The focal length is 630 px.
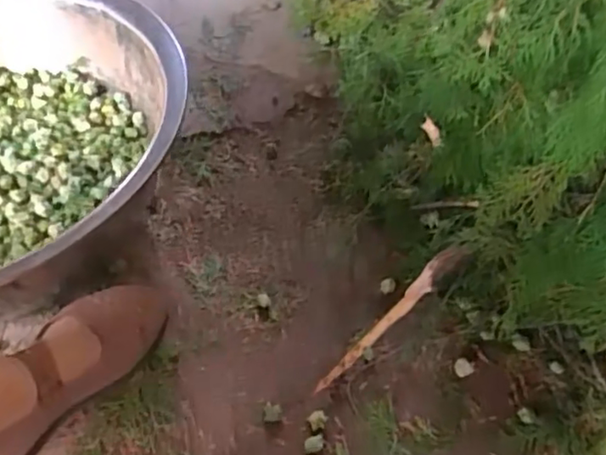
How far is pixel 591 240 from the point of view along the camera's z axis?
51.0cm

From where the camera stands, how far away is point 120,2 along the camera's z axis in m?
0.709

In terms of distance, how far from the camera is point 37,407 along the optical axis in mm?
506

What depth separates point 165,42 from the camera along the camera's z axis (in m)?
0.638

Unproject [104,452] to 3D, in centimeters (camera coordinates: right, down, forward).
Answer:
(-17.0, 19.3, 54.1)

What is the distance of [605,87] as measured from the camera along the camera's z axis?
51.6 cm

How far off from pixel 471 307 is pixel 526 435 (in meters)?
0.130

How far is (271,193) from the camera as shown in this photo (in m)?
0.756

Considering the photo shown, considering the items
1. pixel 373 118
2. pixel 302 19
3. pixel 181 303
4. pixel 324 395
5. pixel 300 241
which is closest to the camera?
pixel 324 395

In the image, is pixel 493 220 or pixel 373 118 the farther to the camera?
pixel 373 118

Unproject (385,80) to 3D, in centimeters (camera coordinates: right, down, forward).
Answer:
(10.6, -18.8, 80.4)

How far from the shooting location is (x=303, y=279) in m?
0.674

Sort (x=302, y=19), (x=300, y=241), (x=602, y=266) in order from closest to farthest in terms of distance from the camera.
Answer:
(x=602, y=266), (x=300, y=241), (x=302, y=19)

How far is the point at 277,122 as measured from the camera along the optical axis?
0.824 meters

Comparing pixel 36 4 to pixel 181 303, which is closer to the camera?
pixel 181 303

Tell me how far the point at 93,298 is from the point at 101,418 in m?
0.111

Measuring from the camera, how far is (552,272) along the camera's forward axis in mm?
528

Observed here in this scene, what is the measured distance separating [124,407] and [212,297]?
0.456ft

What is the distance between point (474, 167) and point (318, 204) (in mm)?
195

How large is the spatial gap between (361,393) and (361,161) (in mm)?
295

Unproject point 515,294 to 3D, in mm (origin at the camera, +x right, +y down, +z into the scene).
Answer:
(185, 59, 547)

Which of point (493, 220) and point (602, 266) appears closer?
point (602, 266)

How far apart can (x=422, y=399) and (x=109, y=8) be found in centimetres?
54.2
